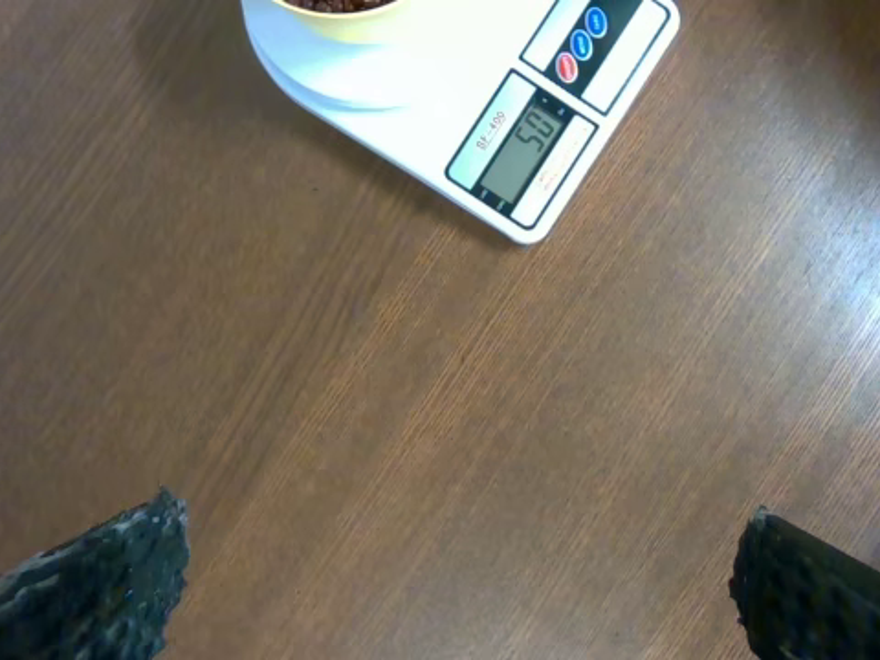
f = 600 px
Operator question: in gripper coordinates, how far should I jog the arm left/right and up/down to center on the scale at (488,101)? The sideways and vertical offset from the gripper's axis to the scale at (488,101) is 0.010 m to the right and 0.043 m up.
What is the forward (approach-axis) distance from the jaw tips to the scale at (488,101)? Approximately 0.261 m.
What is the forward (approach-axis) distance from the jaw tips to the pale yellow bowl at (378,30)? Approximately 0.228 m.
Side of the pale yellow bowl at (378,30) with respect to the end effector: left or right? Going by the photo, left.
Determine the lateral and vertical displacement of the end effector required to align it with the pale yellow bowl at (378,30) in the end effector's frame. It's 0.041 m to the left and 0.076 m up in the gripper's frame.
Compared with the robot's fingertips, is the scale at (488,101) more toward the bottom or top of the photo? The scale at (488,101) is closer to the top edge than the robot's fingertips.
